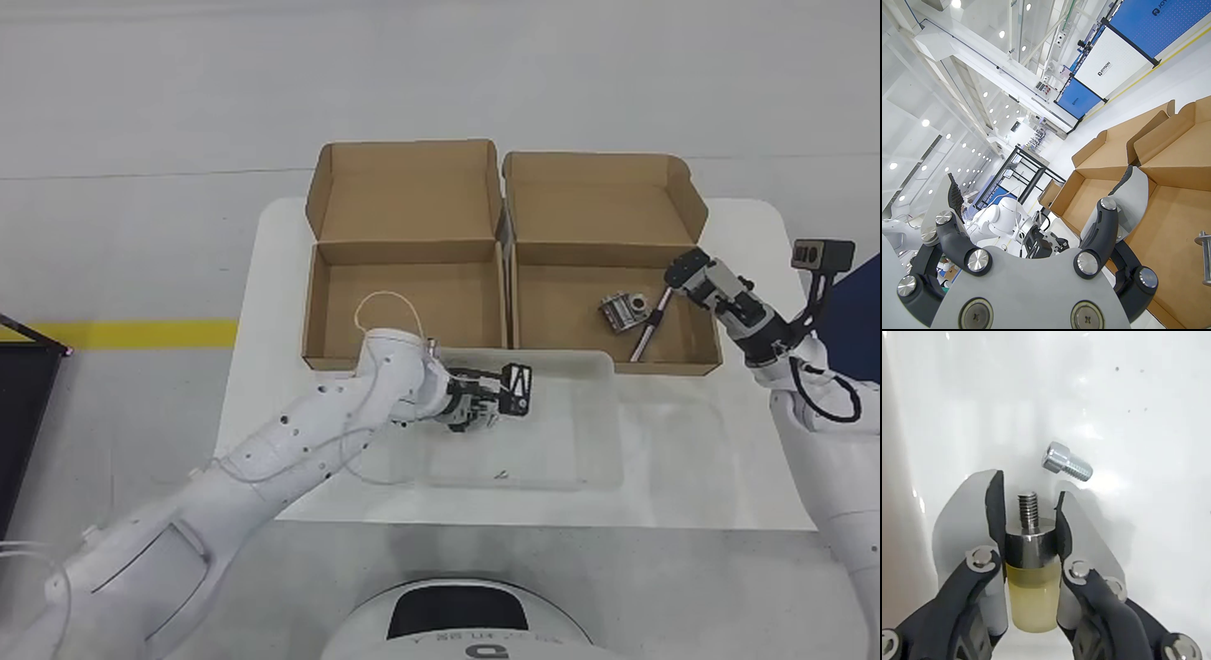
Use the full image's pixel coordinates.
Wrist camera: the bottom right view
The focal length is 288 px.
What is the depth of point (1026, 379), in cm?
12.4
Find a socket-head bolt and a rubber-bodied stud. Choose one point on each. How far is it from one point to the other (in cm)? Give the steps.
Socket-head bolt: at (1066, 462), depth: about 12.8 cm
Rubber-bodied stud: at (1027, 567), depth: about 11.6 cm
Difference across the image: about 4.8 cm
Depth difference = 12.8 - 11.6 = 1.2 cm
Distance = sqrt(difference across the image^2 + depth difference^2) = sqrt(4.8^2 + 1.2^2) = 4.9 cm
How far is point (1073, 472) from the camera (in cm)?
13.0
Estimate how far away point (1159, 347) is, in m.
0.11
